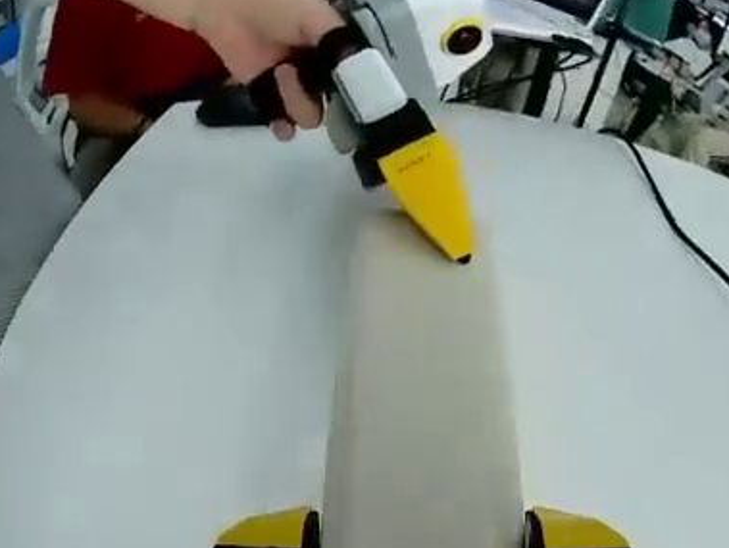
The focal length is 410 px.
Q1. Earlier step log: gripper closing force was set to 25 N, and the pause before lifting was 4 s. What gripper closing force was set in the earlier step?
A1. 25 N

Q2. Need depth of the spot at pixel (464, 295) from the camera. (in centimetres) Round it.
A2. 14 centimeters

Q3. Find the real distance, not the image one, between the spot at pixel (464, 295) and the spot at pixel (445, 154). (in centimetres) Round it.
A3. 6 centimeters

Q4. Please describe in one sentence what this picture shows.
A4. A person's hand holds a device with a yellow, tapered tip over a long, pale beige object on a white table, with yellow gripper tips visible at the bottom edge and a cluttered room in the background.

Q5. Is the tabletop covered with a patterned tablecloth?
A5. No, the tabletop is plain white.

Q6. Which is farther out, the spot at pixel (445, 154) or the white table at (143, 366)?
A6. the white table at (143, 366)

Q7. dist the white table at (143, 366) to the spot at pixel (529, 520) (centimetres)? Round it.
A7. 20 centimeters

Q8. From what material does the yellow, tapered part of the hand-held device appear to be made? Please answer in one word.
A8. Plastic

